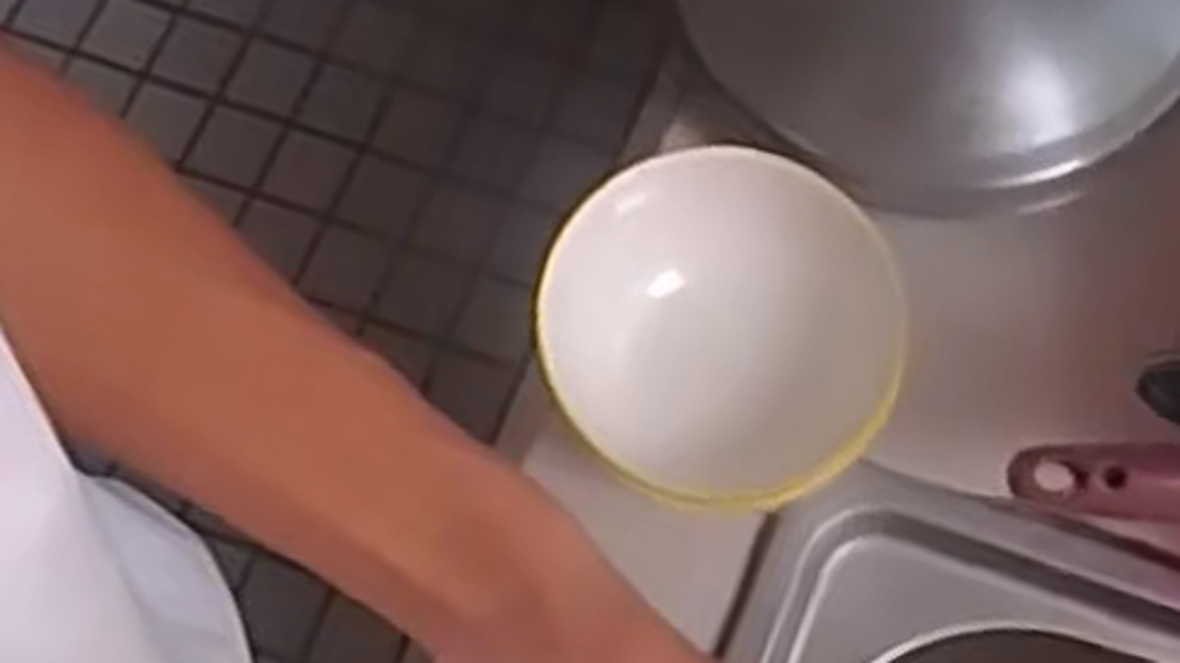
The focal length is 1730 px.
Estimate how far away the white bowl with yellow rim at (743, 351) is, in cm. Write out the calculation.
Opposite edges: (532, 327), (910, 327)
Physical size ≈ 13.9 cm
Apparent size = 910 − 532 = 378 px
Depth = focal length × physical size / apparent size = 1730 × 13.9 / 378 = 63.6 cm
